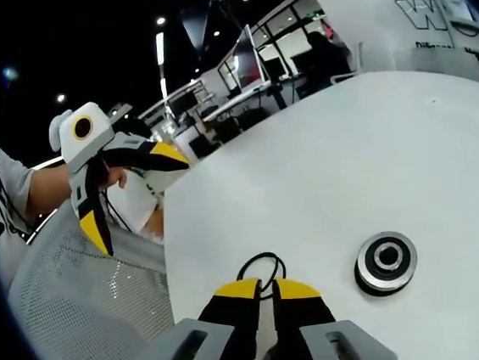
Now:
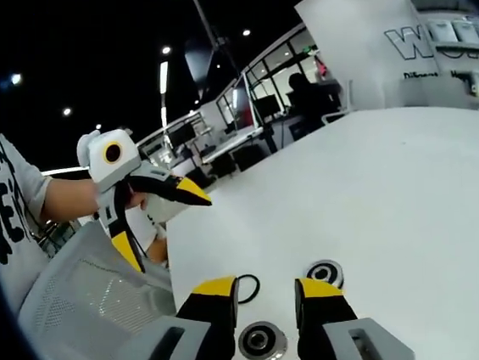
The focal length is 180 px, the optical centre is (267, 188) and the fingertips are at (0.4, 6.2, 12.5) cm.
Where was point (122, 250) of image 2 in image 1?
[89, 232]
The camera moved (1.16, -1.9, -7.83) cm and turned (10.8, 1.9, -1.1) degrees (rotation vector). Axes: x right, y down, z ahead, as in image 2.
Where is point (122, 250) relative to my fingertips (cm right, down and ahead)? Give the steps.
Match in image 1: (89, 232)
Lens distortion: too large to triangulate
Depth ≈ 13.4 cm
Right of the camera ≈ -15.1 cm
Down from the camera ≈ 6.5 cm
Offset = (right, down, depth) - fingertips = (-15.1, 6.5, 13.4) - (0.4, 6.2, 12.5) = (-15.5, 0.3, 0.9) cm
Between the fingers? no
